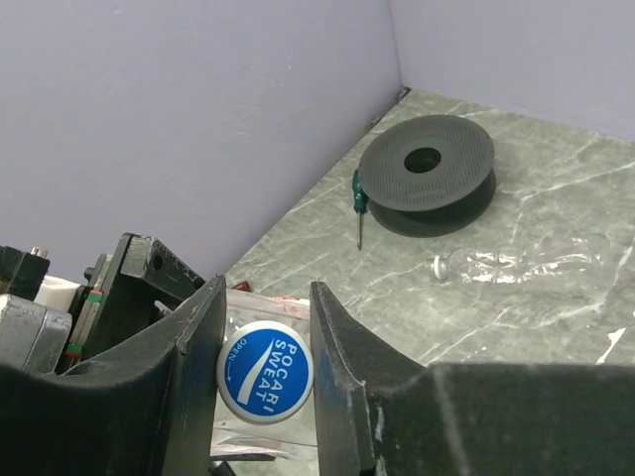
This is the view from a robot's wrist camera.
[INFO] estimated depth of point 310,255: 0.712 m.
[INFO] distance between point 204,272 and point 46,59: 0.400 m.
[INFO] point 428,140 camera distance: 0.684 m.
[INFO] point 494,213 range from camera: 0.645 m.
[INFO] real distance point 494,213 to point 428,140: 0.150 m.
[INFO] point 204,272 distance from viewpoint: 0.745 m.
